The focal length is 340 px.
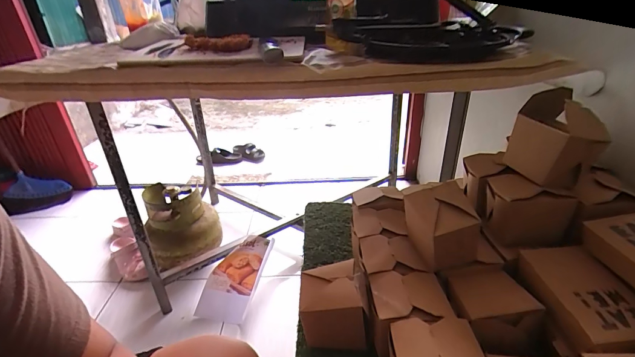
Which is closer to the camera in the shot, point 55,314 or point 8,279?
point 8,279

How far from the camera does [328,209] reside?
79.4cm

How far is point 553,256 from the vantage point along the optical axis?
1.524 ft

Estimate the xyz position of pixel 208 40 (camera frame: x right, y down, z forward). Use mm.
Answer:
(-238, -301, 743)

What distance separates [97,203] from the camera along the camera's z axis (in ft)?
5.96

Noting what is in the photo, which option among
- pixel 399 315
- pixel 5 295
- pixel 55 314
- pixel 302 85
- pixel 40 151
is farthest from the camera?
pixel 40 151

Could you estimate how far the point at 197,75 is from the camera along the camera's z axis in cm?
66.1

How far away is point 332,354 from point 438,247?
8.03 inches

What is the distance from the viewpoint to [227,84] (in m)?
0.67

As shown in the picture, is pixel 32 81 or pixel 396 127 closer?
pixel 32 81

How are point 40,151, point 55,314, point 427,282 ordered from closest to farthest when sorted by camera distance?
point 55,314
point 427,282
point 40,151

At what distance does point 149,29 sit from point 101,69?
14.73 inches

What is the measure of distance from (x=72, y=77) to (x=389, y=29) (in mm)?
636

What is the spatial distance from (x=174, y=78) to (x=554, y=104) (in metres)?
0.66

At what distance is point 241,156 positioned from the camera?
247.2 cm

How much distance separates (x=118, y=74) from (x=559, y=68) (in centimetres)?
80.7

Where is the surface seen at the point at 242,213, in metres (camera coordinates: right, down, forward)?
(-0.344, 0.161, 1.558)

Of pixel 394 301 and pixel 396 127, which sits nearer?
pixel 394 301

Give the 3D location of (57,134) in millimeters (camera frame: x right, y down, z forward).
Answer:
(-1318, -226, 1733)

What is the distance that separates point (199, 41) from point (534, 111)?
2.176 feet

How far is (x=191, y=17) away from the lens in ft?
3.60

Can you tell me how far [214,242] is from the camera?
124.1 cm

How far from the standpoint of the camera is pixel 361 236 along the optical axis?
1.861 ft
